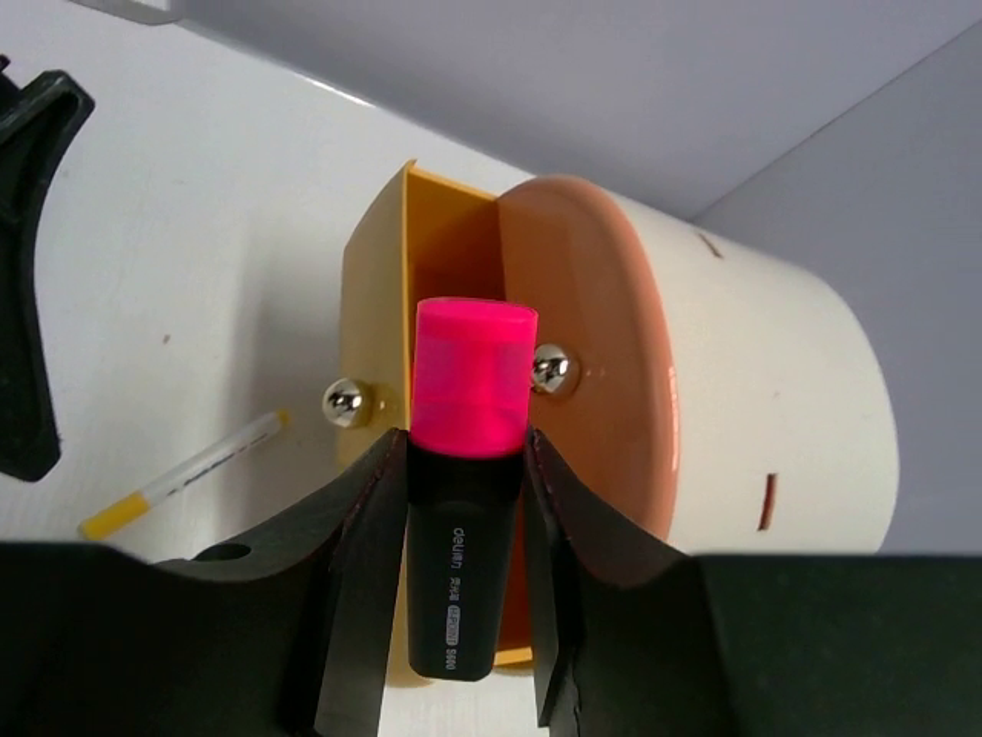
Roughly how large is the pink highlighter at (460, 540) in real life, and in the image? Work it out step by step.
Physical size ≈ 9.1 cm
Opposite edges: (451, 679), (478, 299)
Apparent size = √((478 - 451)² + (679 - 299)²) = 381 px
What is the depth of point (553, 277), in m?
0.255
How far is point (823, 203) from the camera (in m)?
0.577
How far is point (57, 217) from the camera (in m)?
0.355
